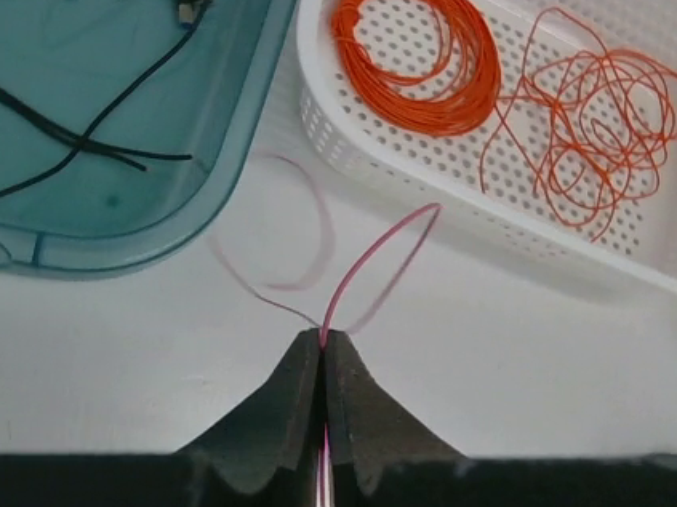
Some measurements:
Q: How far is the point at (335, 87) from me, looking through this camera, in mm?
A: Roughly 433 millimetres.
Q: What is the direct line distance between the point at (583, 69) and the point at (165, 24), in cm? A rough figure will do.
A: roughly 33 centimetres
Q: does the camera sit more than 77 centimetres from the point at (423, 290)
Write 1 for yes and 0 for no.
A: 0
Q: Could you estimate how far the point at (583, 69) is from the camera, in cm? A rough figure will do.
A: Approximately 51 centimetres.
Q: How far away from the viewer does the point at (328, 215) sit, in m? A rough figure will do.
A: Around 0.41 metres.
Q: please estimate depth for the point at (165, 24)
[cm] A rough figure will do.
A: I'd estimate 40 centimetres.
